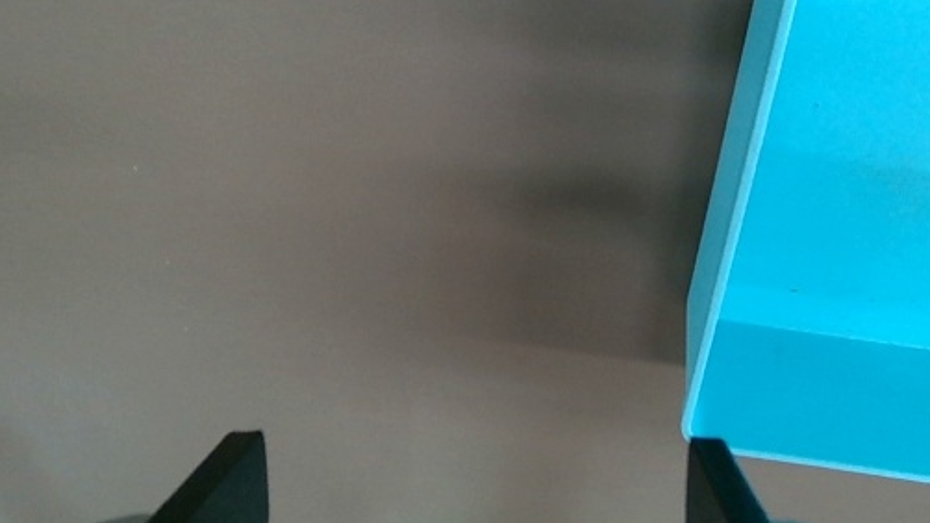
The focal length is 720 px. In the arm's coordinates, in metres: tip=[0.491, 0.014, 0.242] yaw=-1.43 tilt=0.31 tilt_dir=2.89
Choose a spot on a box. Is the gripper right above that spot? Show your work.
Box: at (903, 306)
Where the gripper would land: (559, 128)
Error right in the image: about 0.196 m
Error up in the image: about -0.100 m
Image right, in the arm's axes = (cos(yaw), sin(yaw)) = (cos(-1.43), sin(-1.43)) = (0.140, -0.990)
Image up, in the arm's axes = (-sin(yaw), cos(yaw)) = (0.990, 0.140)
Move = error right * image right + error up * image up = 0.196 * (0.140, -0.990) + (-0.100) * (0.990, 0.140) = (-0.072, -0.208) m
New position = tip + move = (0.491, 0.014) + (-0.072, -0.208) = (0.419, -0.194) m
Distance to move = sqrt((-0.072)^2 + (-0.208)^2) = 0.220 m
Lined up (within 0.02 m)? 0.220 >= 0.02, so no
